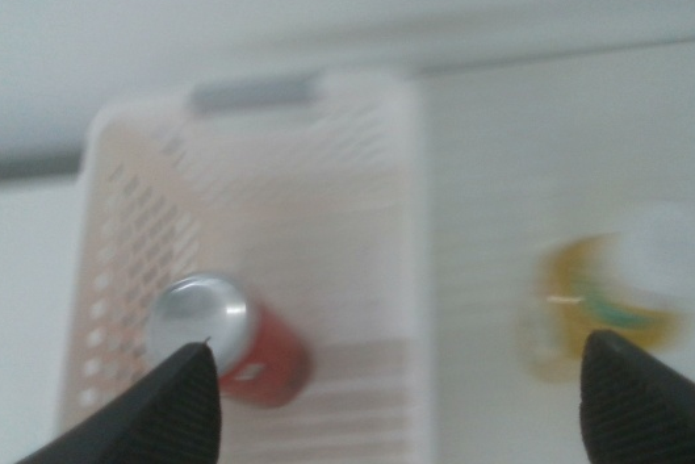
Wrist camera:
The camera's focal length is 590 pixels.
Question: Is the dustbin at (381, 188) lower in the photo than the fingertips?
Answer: No

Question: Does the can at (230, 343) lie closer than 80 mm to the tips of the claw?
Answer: No

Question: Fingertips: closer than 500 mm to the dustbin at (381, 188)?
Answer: Yes

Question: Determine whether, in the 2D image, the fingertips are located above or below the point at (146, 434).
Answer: Above

